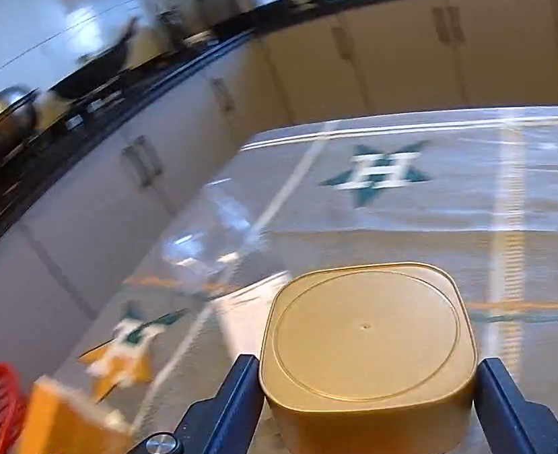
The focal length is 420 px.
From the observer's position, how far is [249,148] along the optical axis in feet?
1.775

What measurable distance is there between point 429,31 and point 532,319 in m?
1.309

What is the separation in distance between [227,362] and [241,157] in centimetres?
32.0

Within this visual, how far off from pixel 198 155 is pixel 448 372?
1.273m

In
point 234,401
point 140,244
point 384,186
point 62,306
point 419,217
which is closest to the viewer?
point 234,401

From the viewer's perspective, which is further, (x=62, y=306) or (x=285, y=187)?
(x=62, y=306)

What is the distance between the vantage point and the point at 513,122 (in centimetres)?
36.3

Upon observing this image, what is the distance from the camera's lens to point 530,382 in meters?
0.165

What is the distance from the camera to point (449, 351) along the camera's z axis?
0.332 ft

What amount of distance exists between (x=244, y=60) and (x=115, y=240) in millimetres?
835

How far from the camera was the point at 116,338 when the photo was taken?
33.2cm

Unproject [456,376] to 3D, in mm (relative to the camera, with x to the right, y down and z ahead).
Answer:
(45, 39, 95)

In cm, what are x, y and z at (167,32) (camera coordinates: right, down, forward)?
(-53.0, -85.6, 166.0)

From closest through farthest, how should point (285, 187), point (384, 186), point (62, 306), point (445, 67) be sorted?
point (384, 186) → point (285, 187) → point (62, 306) → point (445, 67)

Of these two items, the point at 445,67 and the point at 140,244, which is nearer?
the point at 140,244

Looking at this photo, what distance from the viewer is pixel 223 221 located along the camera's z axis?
16.22 inches

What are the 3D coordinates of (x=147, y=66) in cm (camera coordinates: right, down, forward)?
(-61.2, -70.5, 168.1)

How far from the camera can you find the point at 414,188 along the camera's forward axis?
1.102 feet

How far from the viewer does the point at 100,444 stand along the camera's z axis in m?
0.170

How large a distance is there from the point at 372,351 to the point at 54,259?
3.188ft

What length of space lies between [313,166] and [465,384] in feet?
1.175

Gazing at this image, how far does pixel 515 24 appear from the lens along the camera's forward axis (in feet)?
3.469

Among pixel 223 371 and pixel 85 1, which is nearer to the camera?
pixel 223 371
